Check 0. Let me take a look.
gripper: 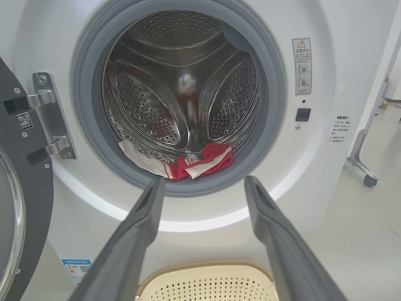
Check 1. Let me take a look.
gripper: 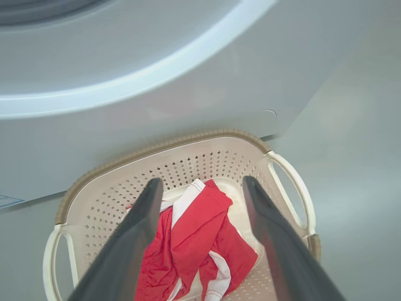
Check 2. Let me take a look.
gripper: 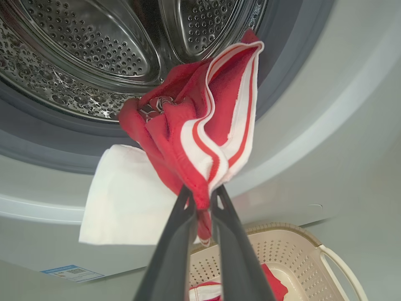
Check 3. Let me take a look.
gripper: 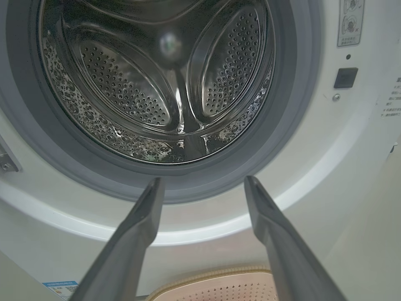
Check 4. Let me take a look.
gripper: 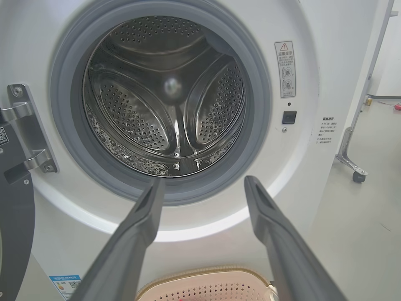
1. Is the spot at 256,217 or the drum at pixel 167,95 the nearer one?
The spot at 256,217, I think.
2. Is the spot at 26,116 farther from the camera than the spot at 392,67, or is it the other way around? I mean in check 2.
The spot at 26,116 is further.
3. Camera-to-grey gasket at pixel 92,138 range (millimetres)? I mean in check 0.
It's roughly 322 mm from the lens.
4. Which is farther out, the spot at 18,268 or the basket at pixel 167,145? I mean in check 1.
The spot at 18,268, by depth.
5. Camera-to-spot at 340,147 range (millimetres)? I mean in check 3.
About 247 mm from the camera.
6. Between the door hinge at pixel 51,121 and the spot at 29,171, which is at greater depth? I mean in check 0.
The door hinge at pixel 51,121 is deeper.
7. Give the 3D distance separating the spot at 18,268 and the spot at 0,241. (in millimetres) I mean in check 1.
They're about 61 mm apart.
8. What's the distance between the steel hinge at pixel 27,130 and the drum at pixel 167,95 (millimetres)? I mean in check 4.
Approximately 361 mm.
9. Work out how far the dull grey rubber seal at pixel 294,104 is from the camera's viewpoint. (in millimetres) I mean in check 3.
About 218 mm from the camera.
